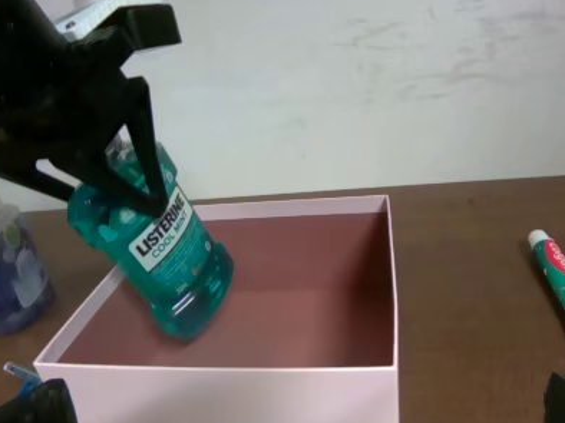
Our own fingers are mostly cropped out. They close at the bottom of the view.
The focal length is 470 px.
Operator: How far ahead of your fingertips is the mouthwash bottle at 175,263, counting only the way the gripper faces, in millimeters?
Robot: 195
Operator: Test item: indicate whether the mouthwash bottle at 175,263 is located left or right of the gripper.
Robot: left
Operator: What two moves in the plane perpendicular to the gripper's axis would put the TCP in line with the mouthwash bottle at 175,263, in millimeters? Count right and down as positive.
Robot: [-80, 72]
